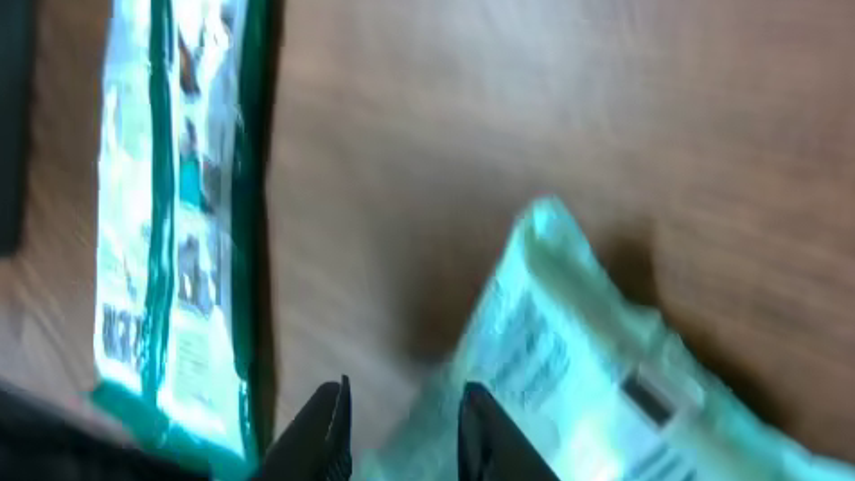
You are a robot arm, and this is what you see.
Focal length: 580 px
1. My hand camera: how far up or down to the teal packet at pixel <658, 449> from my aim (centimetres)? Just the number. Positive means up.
-1.8
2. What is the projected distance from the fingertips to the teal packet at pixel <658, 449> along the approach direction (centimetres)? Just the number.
0.8
